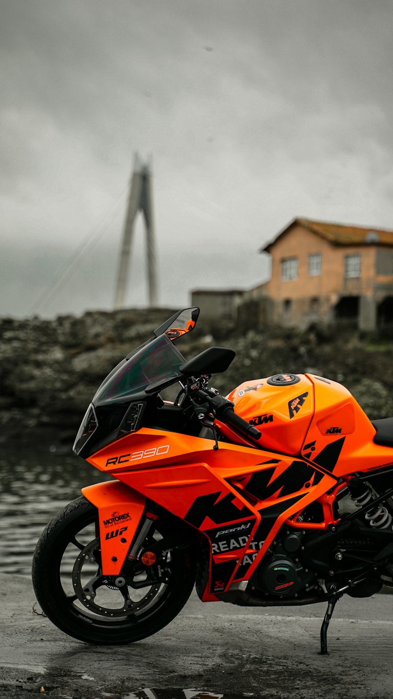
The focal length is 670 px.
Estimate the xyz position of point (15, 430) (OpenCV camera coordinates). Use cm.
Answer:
(-914, 409, 3369)

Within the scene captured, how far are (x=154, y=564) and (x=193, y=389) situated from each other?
3.10 ft

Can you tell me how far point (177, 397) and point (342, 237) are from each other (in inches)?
1682

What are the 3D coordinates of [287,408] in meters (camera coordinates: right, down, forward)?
(0.46, 0.30, 3.38)

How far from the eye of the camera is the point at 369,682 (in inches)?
120

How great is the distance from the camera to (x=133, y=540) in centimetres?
342

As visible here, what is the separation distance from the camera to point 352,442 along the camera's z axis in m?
3.48

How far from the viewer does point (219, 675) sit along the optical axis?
3129 mm

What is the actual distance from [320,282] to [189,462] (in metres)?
42.4

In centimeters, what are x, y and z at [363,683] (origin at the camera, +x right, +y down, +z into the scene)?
(76, 152, 304)

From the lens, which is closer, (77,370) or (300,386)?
(300,386)

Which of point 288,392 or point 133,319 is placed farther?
point 133,319

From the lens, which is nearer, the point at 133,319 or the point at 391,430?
the point at 391,430

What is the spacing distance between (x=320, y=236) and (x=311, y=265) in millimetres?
2081

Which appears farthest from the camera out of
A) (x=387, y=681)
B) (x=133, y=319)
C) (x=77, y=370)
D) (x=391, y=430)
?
(x=133, y=319)

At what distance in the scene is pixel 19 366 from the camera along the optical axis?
4334cm

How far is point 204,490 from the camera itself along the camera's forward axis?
331 cm

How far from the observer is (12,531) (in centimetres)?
964

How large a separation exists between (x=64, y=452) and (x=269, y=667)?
24862 mm

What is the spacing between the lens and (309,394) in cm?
344

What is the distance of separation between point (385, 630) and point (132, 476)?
1.90 m

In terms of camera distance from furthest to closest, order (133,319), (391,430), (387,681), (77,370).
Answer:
(133,319), (77,370), (391,430), (387,681)

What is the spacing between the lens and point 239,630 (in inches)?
152
